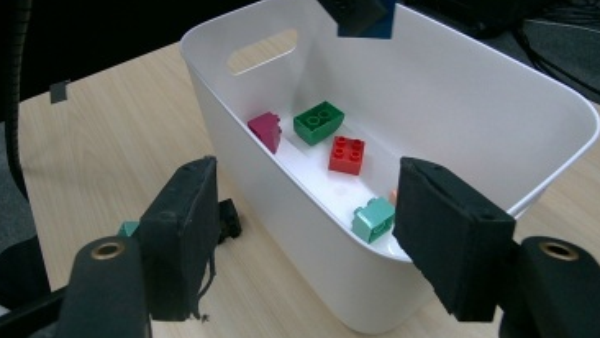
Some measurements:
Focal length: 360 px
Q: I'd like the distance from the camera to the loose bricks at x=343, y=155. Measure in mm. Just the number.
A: 358
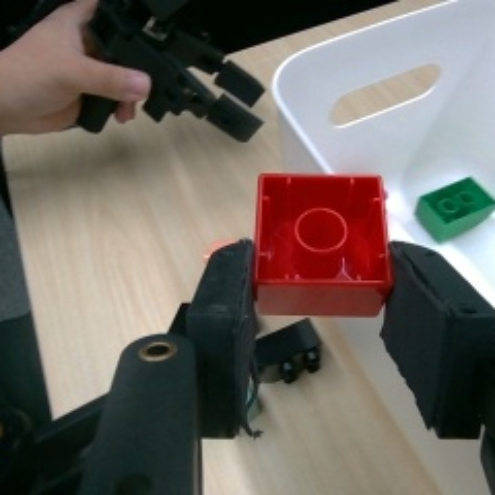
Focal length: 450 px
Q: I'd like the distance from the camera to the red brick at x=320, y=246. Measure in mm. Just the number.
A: 123
